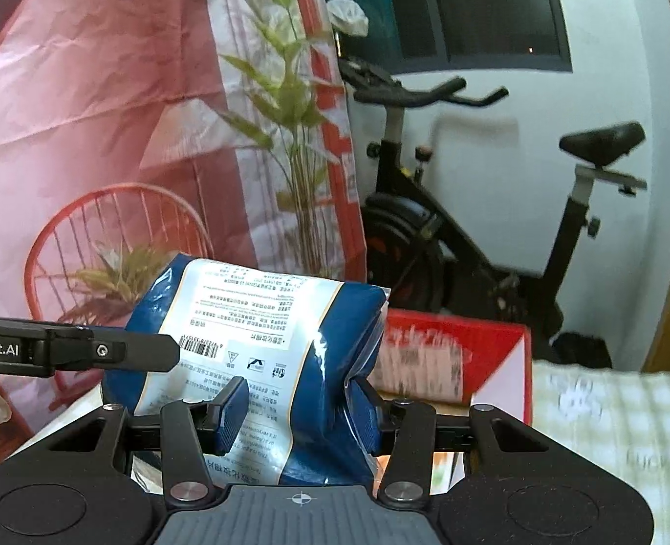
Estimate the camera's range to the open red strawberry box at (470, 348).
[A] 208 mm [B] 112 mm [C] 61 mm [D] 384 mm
[D] 384 mm
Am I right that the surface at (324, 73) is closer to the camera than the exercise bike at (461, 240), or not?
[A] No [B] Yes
[B] Yes
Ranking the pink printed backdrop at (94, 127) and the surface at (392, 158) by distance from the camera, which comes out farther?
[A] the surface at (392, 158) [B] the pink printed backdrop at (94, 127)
[A] the surface at (392, 158)
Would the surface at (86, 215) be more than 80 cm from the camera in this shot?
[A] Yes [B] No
[B] No
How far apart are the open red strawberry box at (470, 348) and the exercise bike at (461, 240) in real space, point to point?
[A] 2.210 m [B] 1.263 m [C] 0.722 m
[C] 0.722 m
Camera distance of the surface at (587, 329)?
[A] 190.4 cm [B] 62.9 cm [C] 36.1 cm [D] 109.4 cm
[D] 109.4 cm
